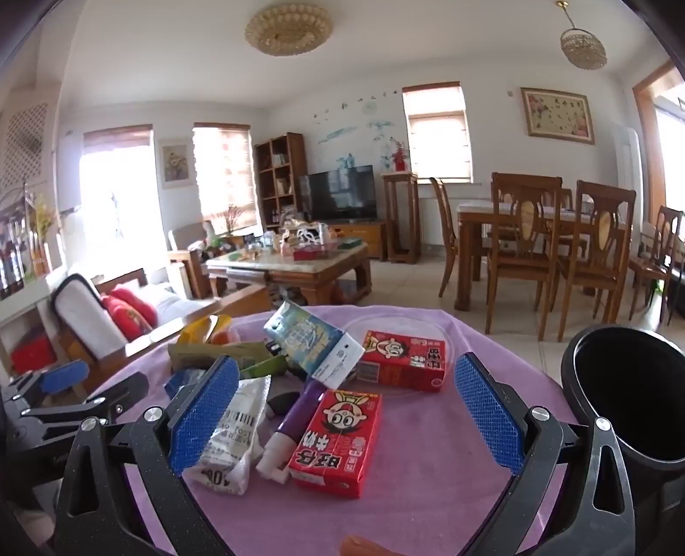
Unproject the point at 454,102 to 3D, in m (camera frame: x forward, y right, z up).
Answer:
(2.725, 1.456, 2.315)

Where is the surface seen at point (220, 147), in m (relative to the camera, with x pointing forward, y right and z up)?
(3.515, -1.886, 2.051)

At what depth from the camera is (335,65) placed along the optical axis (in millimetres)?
2867

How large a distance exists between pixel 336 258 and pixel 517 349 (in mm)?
1402

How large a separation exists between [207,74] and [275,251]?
2711 millimetres

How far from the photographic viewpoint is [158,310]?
60.96 inches

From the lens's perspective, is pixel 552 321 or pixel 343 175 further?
pixel 343 175

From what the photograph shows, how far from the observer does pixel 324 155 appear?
12.655ft

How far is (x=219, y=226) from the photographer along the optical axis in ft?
11.912

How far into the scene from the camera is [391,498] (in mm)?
135

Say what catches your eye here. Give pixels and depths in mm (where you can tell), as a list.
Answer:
- black bin (627, 394)
- red drink carton (337, 441): 158 mm

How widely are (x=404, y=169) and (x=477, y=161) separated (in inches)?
38.58

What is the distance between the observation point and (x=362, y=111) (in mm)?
3338

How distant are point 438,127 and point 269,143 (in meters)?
2.598

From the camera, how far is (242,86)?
9.959 ft

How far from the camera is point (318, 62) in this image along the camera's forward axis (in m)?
2.744

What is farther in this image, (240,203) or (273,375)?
(240,203)

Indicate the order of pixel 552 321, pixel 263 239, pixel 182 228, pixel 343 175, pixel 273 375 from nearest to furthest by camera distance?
1. pixel 273 375
2. pixel 552 321
3. pixel 263 239
4. pixel 182 228
5. pixel 343 175
